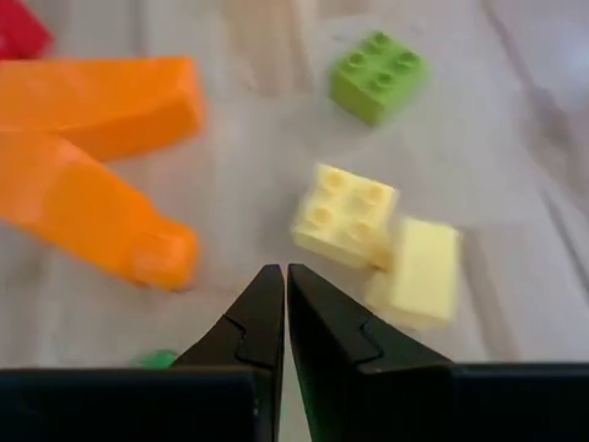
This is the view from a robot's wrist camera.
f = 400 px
Quick one: pixel (284, 214) or pixel (242, 80), which is farther out from the camera? pixel (242, 80)
How far from the camera would you say pixel (151, 163) is? (Unit: m) about 0.188 meters
From this vantage point, how far off is pixel (477, 120)? (Unit: m) about 0.197 meters
Depth of pixel (130, 183) from the viewer? (Unit: m) about 0.184 meters
Tell me the distance from the viewpoint to pixel (558, 341). (Unit: m) about 0.160 meters
